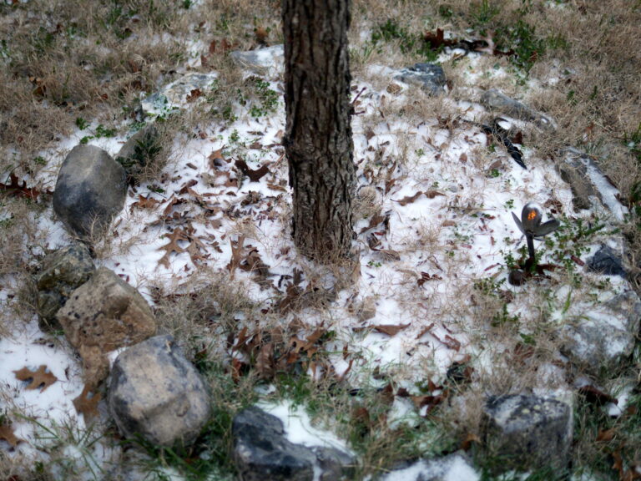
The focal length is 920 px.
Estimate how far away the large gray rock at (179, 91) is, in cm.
287.4
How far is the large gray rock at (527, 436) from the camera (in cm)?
190.3
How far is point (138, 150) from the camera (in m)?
2.622
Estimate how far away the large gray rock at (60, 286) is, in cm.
224.2
